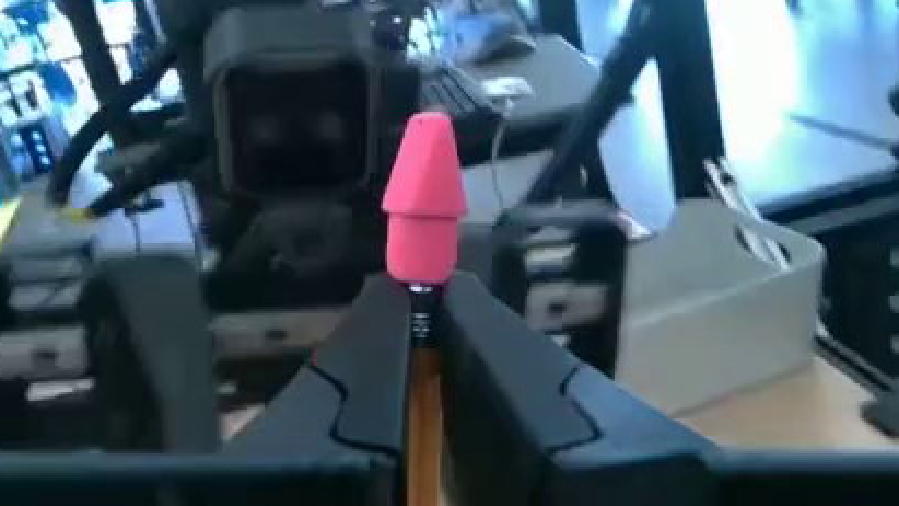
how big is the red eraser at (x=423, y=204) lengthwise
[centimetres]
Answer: Around 2.6 centimetres, longest side.
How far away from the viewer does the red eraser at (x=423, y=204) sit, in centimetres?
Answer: Estimated at 10.2 centimetres.
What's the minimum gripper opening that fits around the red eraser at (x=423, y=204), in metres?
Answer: Around 0.012 metres across.
